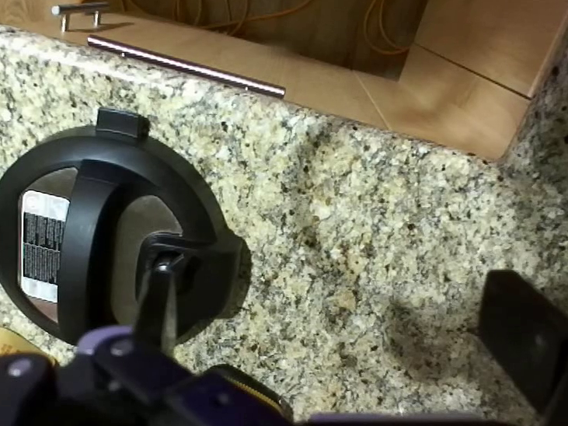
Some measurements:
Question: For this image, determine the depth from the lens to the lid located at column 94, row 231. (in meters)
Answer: From the lens, the lid located at column 94, row 231 is about 0.442 meters away.

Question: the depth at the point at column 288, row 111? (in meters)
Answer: In this image, the depth of the point at column 288, row 111 is roughly 0.498 meters.

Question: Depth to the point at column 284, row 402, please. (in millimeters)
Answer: The point at column 284, row 402 is at a depth of 603 millimeters.

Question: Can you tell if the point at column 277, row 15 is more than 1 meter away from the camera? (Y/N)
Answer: Y

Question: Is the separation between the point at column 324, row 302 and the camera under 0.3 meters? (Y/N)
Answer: N

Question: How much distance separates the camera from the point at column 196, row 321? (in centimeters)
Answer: Seen from the camera, the point at column 196, row 321 lies at a depth of 51.5 centimeters.

